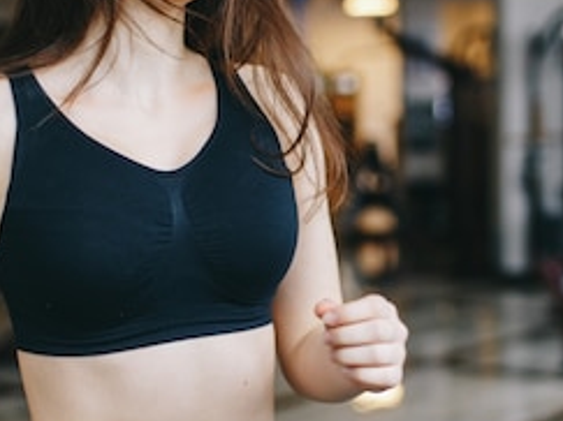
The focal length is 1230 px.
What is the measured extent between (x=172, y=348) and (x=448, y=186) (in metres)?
10.7

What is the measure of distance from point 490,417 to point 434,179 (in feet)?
29.0

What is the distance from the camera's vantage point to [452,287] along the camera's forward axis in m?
9.79

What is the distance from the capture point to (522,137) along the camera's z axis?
401 inches

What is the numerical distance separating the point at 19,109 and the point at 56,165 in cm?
6

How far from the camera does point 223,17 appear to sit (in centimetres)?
131

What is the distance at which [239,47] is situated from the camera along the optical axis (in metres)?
1.32

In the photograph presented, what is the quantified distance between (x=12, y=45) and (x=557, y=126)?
9.62 m

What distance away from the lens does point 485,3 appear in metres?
17.1

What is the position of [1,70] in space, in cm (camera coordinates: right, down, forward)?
(-26, -13, 117)

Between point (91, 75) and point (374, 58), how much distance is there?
14.9 m

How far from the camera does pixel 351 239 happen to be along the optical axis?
43.2ft

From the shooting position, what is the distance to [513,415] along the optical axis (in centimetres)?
532

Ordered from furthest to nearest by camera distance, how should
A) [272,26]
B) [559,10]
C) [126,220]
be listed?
[559,10], [272,26], [126,220]

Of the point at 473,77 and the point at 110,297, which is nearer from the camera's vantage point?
the point at 110,297

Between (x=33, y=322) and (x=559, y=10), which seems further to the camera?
(x=559, y=10)

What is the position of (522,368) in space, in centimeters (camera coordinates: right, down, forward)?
(126, 83, 634)

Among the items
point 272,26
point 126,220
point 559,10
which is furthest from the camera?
point 559,10

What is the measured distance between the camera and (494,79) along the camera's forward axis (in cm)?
1041

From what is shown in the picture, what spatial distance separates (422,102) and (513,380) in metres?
8.52

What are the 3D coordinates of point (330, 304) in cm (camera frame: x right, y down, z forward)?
(5, 9, 117)

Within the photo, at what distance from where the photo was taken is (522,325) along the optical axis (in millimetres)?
7789
